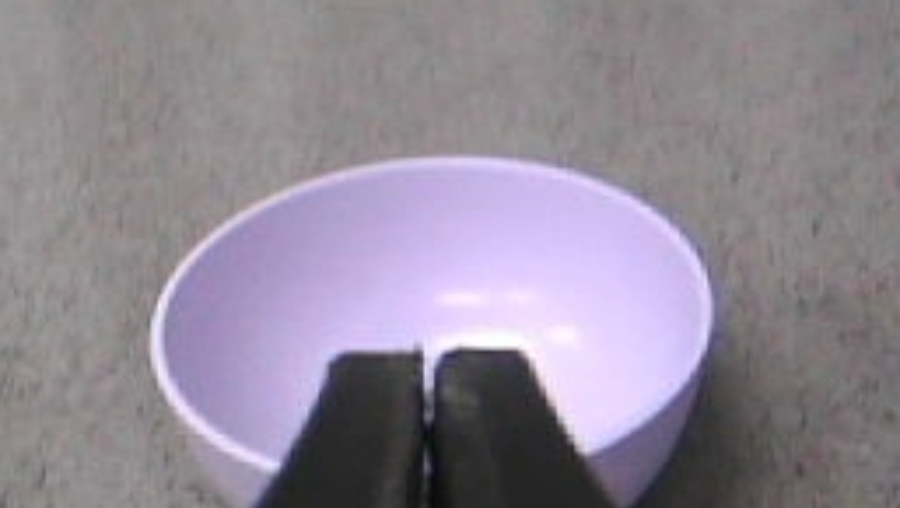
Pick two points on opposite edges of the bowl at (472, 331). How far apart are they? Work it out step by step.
True size ≈ 13.1 cm
Opposite edges: (152, 334), (708, 329)
Size in the image = √((708 - 152)² + (334 - 329)²) = 556 px
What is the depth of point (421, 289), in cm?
46.9
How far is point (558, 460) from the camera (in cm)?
9.9
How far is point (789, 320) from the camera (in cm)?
49.1
